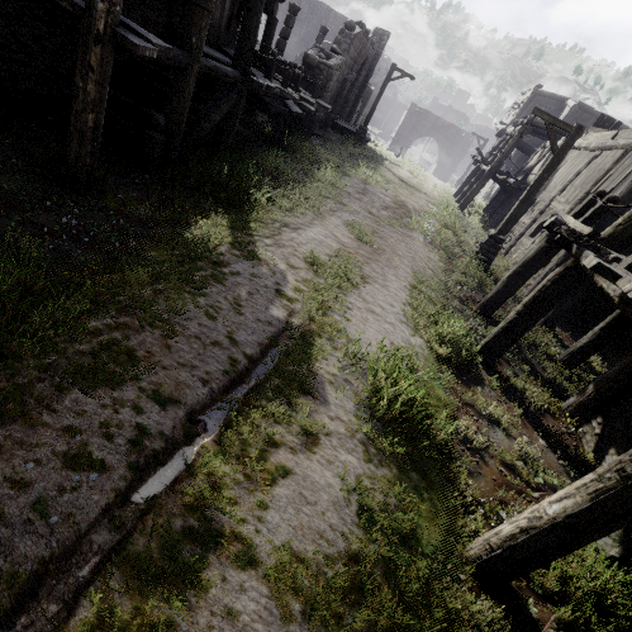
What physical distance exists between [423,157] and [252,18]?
233 feet

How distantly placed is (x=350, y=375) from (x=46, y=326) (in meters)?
3.46

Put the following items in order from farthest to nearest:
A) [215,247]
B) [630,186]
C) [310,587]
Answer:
[630,186]
[215,247]
[310,587]

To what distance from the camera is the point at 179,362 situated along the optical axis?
4251mm

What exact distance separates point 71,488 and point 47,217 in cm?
414

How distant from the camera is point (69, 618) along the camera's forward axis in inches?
92.2

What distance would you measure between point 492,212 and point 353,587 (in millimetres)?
25147

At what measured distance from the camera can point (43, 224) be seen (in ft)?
17.3

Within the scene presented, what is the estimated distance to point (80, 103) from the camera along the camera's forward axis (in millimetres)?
5879

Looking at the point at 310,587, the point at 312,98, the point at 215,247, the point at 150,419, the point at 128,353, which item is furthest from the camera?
the point at 312,98

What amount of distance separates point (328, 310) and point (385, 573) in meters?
3.86

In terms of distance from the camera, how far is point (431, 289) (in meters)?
9.62

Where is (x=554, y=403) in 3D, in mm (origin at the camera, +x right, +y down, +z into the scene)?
(4597, 1686, 7914)

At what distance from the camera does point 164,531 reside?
9.62 ft

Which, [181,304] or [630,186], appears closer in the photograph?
[181,304]

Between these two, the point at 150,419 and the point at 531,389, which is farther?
the point at 531,389

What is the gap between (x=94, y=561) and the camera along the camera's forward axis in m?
2.61

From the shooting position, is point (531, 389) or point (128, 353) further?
point (531, 389)

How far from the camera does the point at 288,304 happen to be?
6.19 m

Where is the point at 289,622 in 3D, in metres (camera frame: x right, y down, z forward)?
(-0.19, 2.11, 2.80)

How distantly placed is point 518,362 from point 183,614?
8.36 metres

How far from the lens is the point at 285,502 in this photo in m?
3.53

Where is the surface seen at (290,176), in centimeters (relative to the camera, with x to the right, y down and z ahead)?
(-79, -430, 1245)
